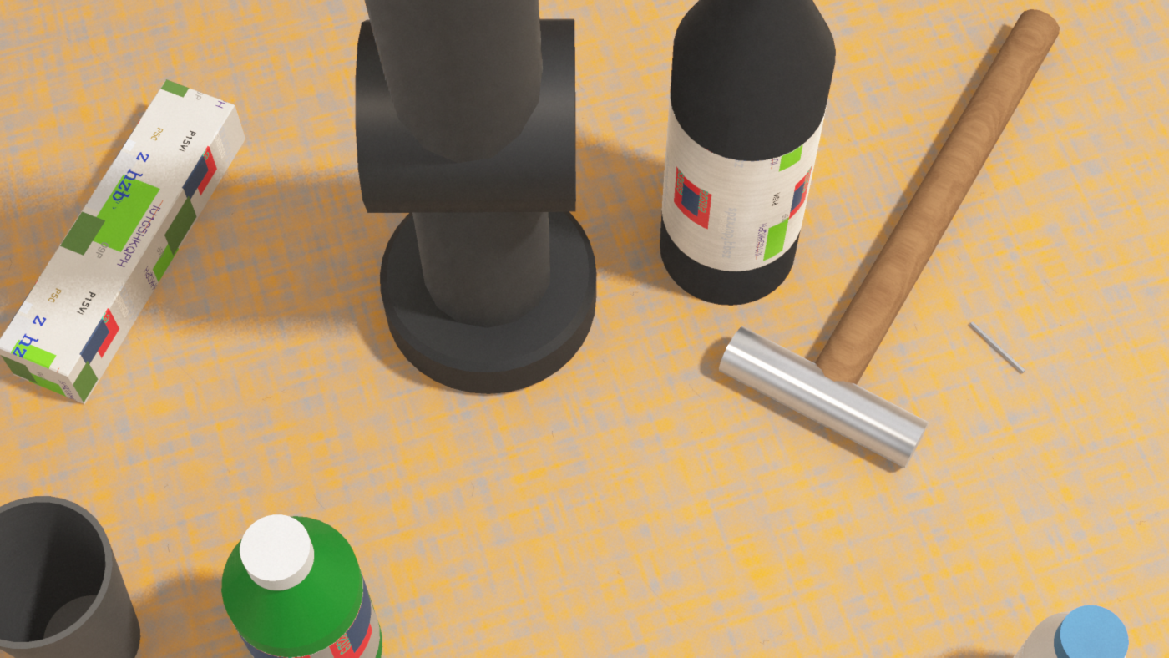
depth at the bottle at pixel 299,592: 797 mm
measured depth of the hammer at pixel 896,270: 982 mm
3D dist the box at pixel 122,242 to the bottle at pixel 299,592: 272 mm
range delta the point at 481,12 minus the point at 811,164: -240 mm
